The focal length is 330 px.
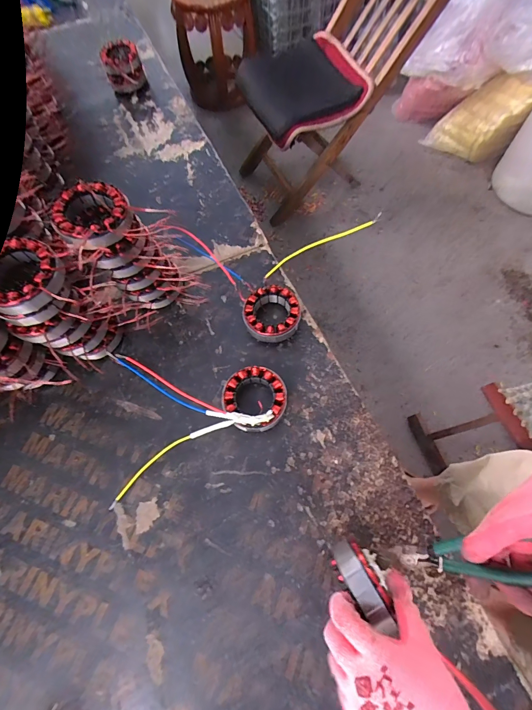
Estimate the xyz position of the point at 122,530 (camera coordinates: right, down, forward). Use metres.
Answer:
(-0.184, 0.226, 0.425)

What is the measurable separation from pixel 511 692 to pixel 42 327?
2.157 ft

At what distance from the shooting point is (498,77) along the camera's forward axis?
117.0cm

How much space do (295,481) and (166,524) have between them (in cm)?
17.6

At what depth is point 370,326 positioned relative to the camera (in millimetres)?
1131

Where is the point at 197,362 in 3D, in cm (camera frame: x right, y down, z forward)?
(-10.7, 1.2, 51.0)

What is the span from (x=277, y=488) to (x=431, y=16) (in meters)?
1.16

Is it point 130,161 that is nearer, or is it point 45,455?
point 45,455

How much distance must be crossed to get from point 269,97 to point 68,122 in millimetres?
661

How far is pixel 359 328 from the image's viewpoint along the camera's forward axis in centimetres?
113.1

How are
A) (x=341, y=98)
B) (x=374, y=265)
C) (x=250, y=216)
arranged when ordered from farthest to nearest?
(x=374, y=265) → (x=341, y=98) → (x=250, y=216)

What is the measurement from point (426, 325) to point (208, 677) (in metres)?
1.07

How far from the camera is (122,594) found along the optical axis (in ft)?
1.30

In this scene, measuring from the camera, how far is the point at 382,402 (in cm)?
102.3

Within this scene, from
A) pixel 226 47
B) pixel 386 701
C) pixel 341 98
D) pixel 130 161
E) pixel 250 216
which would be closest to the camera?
pixel 386 701

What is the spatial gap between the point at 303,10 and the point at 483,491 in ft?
5.90

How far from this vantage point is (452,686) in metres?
0.26

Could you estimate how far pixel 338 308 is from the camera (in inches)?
45.67

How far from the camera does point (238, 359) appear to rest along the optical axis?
0.51m

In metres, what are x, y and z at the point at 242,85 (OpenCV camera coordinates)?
(-0.082, -0.946, 1.155)

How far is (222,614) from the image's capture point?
384mm

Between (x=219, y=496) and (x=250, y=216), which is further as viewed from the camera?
(x=250, y=216)

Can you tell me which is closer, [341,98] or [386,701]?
[386,701]
